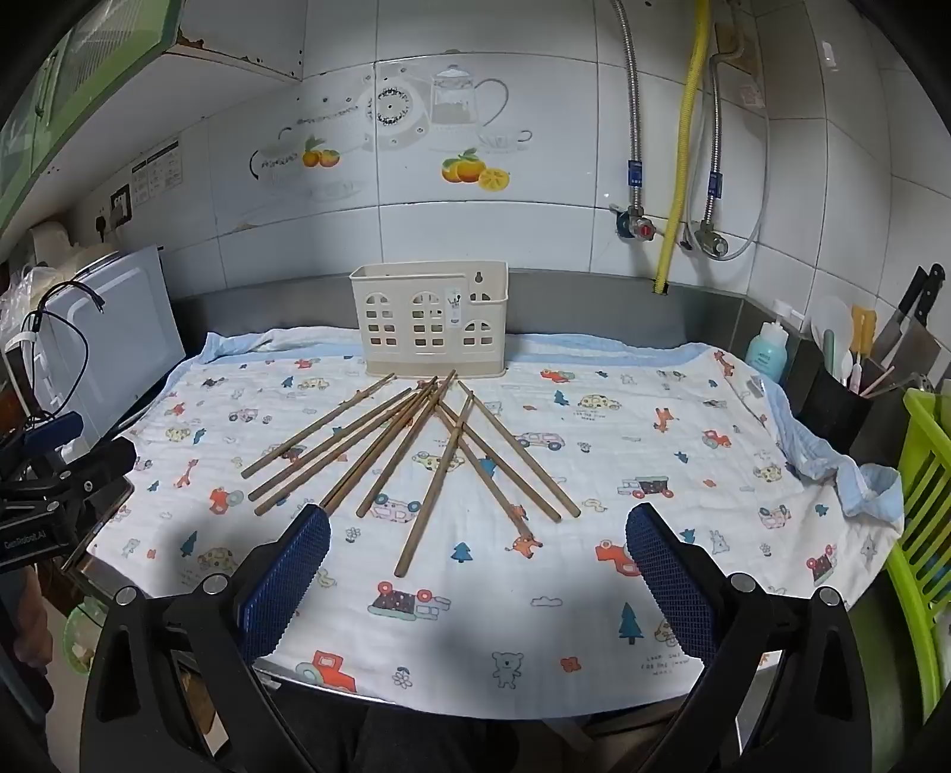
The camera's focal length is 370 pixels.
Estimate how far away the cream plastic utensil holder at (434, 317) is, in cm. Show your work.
Physical size ≈ 18.8 cm
Edge pixels: (358, 319), (505, 319)
Size in pixels = 505 − 358 = 147 px
Distance from the camera = focal length × physical size ÷ size in pixels = 370 × 18.8 ÷ 147 = 47.3 cm
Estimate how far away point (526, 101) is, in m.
0.392
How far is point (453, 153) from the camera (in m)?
0.445
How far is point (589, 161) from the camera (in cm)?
43.9
